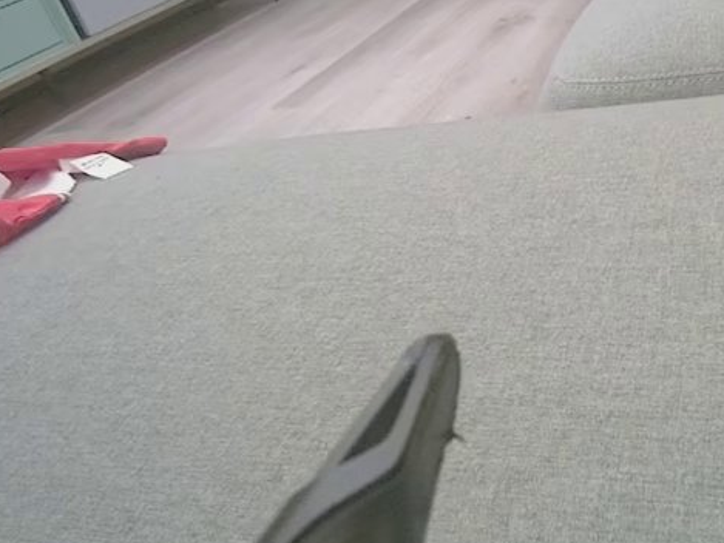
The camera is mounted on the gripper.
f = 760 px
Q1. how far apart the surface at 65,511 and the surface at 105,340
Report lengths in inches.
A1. 3.9 in

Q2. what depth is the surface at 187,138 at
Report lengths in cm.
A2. 197.1 cm

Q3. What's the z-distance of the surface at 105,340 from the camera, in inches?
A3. 14.8 in

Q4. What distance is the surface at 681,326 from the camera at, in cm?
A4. 23.9 cm

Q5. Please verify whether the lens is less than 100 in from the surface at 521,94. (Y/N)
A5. Y

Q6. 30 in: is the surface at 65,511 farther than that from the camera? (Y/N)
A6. N

